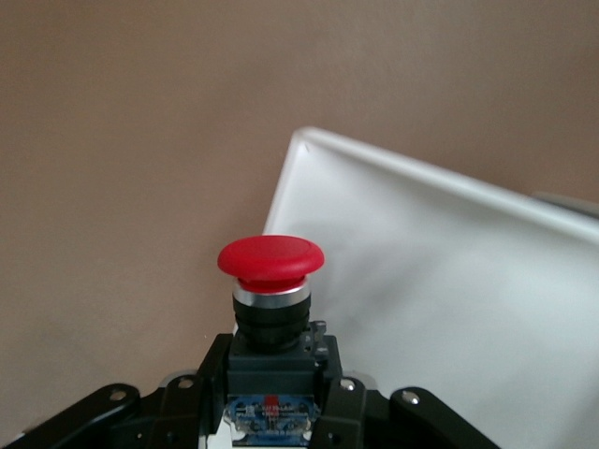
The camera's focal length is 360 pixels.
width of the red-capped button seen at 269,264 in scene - 3.7 centimeters
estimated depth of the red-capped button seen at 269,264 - 12.5 centimeters
